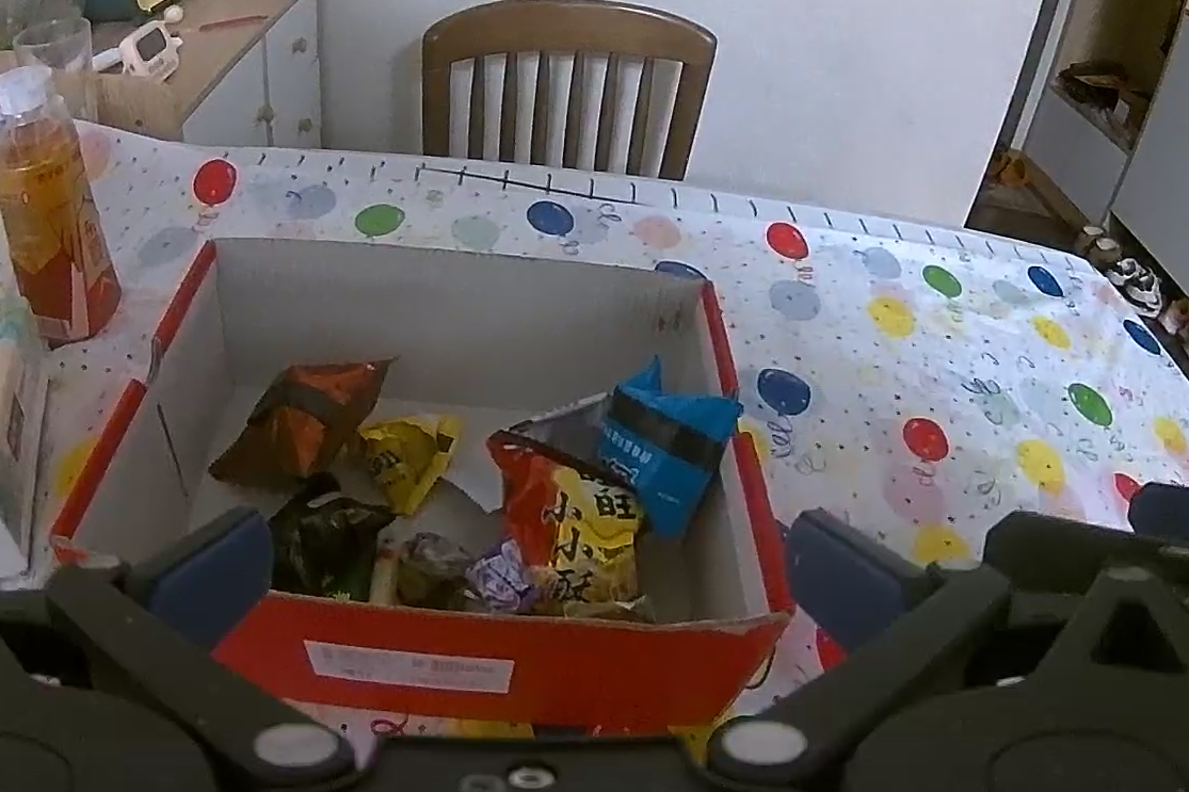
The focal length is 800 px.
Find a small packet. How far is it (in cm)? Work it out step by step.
Position in the image: (411, 450)
Opposite edges: (407, 417), (423, 502)
Apparent size = sqrt((423 - 407)**2 + (502 - 417)**2) = 86 px
Physical size ~ 4.6 cm
Depth = focal length * physical size / apparent size = 800 * 4.6 / 86 = 42.8 cm
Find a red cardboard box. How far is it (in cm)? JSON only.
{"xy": [494, 339], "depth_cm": 44.0}
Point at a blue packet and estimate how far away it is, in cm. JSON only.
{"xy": [659, 440], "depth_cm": 34.6}
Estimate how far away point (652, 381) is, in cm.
38.3
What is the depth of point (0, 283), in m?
0.439
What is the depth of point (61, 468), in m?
0.382
